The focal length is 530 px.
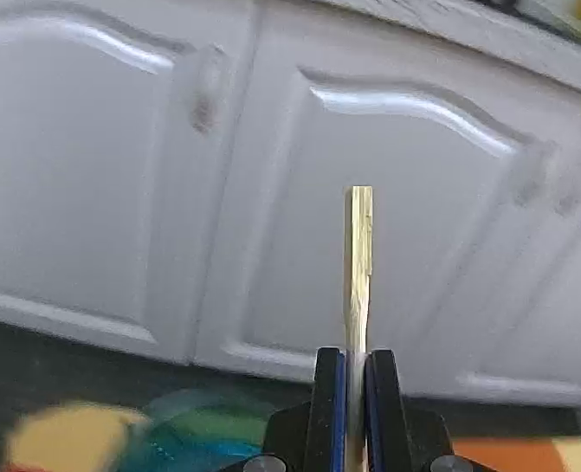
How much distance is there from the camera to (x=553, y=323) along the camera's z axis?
0.88m

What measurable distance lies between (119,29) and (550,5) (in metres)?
0.98

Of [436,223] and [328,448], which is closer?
[328,448]

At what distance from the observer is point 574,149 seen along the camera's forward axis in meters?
0.65

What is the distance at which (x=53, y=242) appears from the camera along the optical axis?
0.78 metres

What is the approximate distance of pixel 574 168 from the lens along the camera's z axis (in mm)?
667

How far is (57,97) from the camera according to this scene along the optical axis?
619 millimetres

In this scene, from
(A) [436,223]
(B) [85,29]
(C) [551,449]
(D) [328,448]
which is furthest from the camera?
(A) [436,223]

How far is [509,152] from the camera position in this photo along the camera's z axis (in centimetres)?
65.8

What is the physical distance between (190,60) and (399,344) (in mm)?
589

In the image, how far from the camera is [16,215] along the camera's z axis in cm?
74.1

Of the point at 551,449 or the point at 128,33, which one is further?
the point at 128,33

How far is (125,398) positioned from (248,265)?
361mm

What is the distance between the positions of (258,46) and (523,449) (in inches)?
19.69

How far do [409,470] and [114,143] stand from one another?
0.65m

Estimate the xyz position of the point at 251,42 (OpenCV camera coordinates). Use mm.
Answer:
(-48, -219, 580)

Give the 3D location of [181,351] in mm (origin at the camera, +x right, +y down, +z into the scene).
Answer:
(-198, 205, 930)

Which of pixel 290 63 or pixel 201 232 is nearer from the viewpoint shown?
pixel 290 63

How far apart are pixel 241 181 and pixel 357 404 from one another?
1.982ft

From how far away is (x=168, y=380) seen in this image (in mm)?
952

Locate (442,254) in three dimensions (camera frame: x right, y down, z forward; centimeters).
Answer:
(22.6, 2.7, 77.1)

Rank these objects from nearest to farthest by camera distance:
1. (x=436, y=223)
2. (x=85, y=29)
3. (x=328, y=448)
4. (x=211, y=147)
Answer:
1. (x=328, y=448)
2. (x=85, y=29)
3. (x=211, y=147)
4. (x=436, y=223)

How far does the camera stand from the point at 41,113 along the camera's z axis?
0.63 meters
